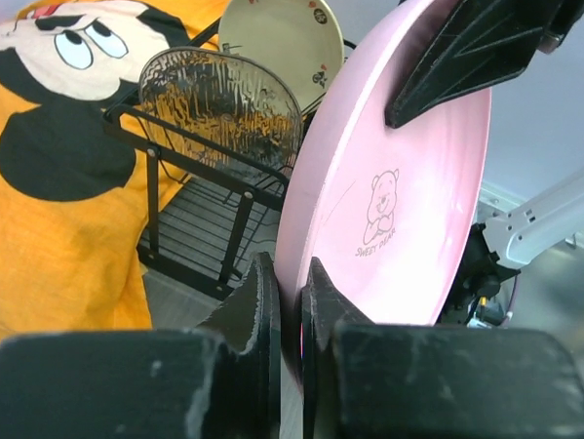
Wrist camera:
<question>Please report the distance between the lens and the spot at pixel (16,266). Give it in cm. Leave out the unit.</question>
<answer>39.3</answer>
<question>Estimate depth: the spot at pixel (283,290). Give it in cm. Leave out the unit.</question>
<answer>11.5</answer>
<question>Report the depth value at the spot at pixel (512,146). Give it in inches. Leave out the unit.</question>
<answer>28.9</answer>
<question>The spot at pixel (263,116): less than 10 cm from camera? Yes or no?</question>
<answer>no</answer>
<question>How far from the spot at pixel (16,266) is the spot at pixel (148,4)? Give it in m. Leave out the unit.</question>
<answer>0.438</answer>
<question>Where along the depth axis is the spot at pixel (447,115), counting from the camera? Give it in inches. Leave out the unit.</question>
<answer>8.4</answer>
